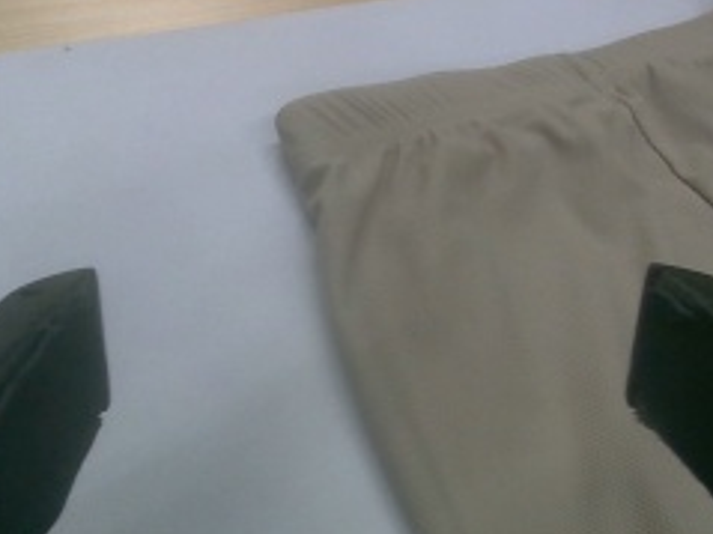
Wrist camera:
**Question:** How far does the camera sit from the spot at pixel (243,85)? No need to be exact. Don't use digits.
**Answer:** twenty-one centimetres

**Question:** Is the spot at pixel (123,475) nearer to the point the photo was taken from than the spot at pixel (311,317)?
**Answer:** yes

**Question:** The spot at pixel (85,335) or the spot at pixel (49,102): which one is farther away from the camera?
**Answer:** the spot at pixel (49,102)

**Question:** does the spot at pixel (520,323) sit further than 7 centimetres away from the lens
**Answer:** yes

